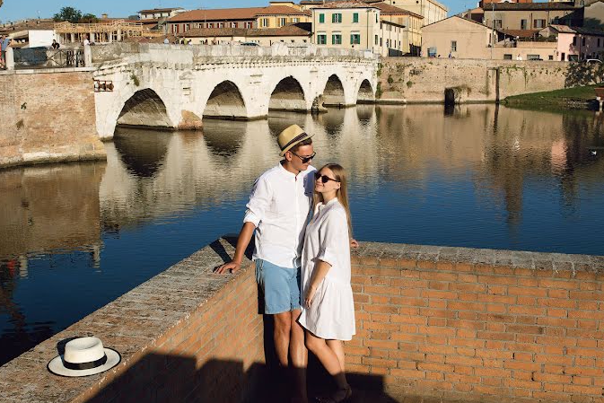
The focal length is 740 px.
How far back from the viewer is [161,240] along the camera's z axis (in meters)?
17.8

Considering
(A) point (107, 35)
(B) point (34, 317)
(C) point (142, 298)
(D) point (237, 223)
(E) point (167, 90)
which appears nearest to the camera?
(C) point (142, 298)

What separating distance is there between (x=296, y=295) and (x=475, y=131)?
131 feet

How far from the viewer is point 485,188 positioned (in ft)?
82.1

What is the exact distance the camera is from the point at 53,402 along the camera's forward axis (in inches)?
145

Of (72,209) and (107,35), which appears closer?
(72,209)

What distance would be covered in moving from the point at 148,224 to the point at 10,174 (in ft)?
28.6

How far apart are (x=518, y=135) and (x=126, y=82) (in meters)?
22.2

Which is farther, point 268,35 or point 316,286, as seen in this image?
point 268,35

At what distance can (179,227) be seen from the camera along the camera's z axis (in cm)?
1913

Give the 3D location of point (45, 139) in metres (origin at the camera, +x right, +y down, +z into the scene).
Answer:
(-9.46, -2.28, 27.76)

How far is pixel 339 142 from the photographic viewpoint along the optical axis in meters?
38.0

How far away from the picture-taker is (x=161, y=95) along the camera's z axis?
36794mm

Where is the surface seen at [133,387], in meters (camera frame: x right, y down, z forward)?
(-0.97, 1.07, 4.30)

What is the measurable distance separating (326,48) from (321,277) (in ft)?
165

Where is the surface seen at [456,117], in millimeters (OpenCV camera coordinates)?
(11367, -6213, 54519)

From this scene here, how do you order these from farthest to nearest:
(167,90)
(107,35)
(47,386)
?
1. (107,35)
2. (167,90)
3. (47,386)

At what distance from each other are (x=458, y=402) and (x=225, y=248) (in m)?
2.39

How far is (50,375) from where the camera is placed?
401 cm

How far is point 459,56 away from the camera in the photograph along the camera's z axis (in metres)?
78.6

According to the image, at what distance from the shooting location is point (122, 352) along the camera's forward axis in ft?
14.2

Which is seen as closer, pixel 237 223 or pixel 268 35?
pixel 237 223

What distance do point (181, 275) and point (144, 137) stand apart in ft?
105
